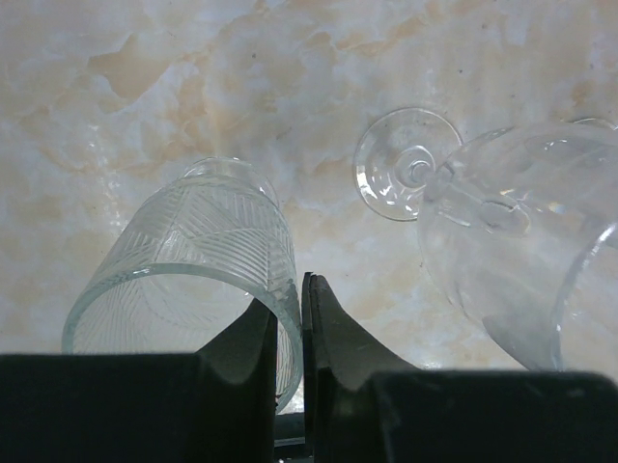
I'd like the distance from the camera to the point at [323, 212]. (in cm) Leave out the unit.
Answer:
26.0
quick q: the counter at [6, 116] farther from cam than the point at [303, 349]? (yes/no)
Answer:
Yes
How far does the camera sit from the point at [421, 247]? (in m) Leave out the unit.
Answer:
0.267
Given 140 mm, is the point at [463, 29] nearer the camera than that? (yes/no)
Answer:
No
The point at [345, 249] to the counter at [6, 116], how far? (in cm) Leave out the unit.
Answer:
21.1
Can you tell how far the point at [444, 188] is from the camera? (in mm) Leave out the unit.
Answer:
248
